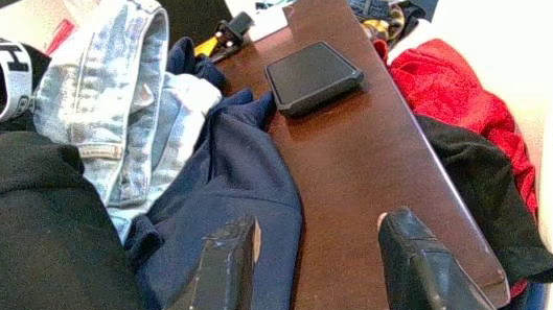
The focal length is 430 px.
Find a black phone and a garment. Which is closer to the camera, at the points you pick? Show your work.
Black phone: pixel (314, 75), depth ≈ 37.4 cm
Garment: pixel (107, 99), depth ≈ 30.0 cm
Compare the depths: 30.0 < 37.4
Answer: garment
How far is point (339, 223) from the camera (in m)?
0.226
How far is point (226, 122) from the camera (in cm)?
33.6
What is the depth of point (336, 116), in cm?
32.2
